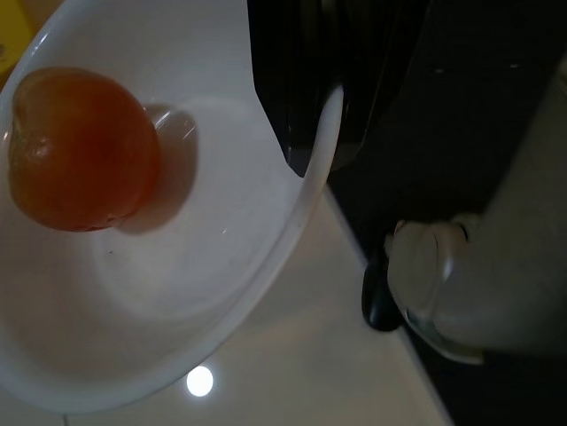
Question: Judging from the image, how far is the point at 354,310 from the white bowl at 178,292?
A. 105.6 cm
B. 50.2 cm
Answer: B

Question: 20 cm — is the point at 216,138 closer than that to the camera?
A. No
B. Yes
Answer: B

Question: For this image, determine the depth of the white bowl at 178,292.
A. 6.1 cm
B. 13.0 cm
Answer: B

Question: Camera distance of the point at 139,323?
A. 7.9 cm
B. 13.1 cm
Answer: B

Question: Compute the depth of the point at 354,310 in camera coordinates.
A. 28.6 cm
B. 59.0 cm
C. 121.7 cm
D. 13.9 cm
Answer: B

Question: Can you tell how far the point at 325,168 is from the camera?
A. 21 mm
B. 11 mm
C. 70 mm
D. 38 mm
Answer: C

